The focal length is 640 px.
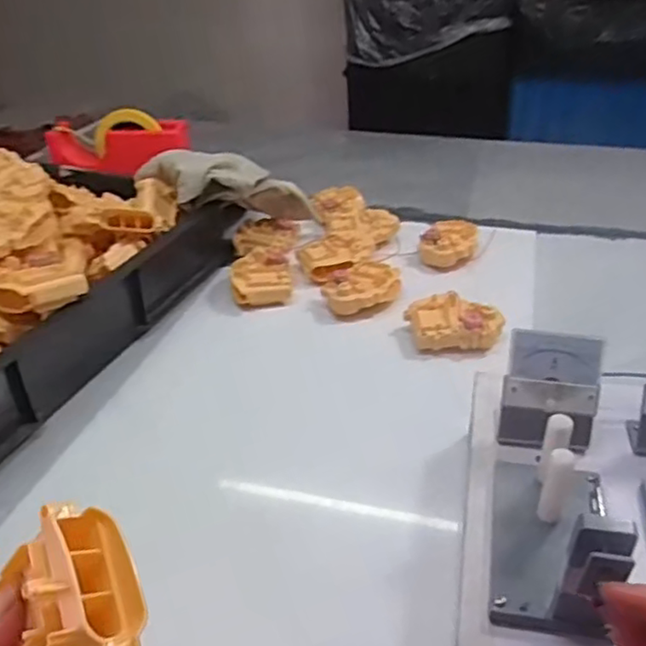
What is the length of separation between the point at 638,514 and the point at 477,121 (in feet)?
6.73

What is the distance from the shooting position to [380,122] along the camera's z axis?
226.6cm

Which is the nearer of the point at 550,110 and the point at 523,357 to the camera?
the point at 523,357

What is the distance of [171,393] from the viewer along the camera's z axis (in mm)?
645

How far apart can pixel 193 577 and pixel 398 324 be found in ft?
1.16

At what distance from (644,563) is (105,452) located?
1.473 feet

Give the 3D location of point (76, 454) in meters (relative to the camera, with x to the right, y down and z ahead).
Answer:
(-0.217, 0.118, 0.574)

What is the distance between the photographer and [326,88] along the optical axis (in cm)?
260.9

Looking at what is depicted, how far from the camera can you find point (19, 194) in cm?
73.1

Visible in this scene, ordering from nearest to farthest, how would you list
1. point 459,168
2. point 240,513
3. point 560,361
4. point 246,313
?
point 560,361, point 240,513, point 246,313, point 459,168

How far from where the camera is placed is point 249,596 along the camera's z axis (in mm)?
483

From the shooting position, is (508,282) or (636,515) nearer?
(636,515)

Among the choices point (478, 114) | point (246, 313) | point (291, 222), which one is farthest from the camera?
point (478, 114)

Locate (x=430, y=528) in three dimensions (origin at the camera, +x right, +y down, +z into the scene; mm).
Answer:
(80, 154, 462)

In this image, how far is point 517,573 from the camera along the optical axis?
35.0 cm

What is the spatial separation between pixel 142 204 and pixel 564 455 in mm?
579

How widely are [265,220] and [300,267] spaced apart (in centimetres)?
11.3

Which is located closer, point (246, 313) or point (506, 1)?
point (246, 313)

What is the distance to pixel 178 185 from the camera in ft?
2.54

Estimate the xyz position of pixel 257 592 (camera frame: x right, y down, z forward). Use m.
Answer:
(-0.051, 0.211, 0.484)

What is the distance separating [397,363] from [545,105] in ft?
5.91

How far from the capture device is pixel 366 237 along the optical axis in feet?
2.81

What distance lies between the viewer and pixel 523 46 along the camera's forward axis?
6.817 feet
